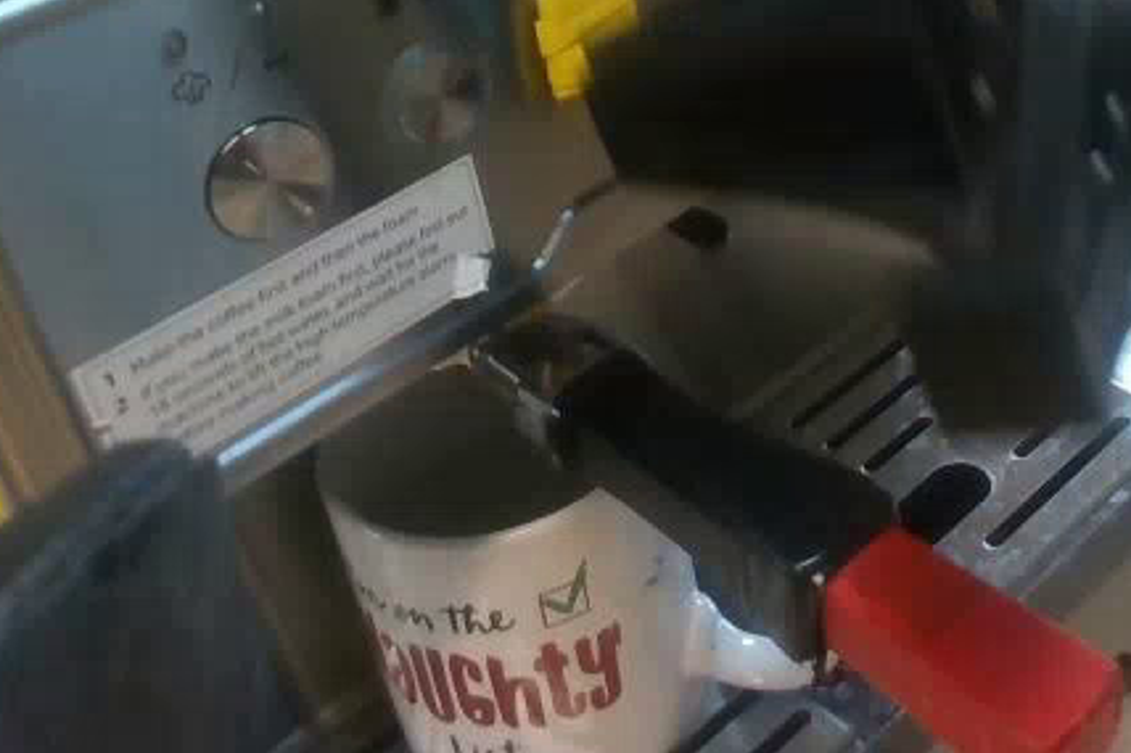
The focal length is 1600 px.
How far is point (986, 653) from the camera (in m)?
0.25
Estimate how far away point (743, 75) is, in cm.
24.6
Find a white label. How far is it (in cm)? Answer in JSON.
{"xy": [294, 321], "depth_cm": 24.8}
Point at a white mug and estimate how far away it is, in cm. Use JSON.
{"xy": [492, 651], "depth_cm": 35.9}
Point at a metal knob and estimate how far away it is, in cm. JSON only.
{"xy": [270, 175], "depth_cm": 23.7}
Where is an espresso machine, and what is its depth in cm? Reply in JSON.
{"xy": [215, 14], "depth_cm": 22.2}
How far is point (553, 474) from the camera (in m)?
0.35
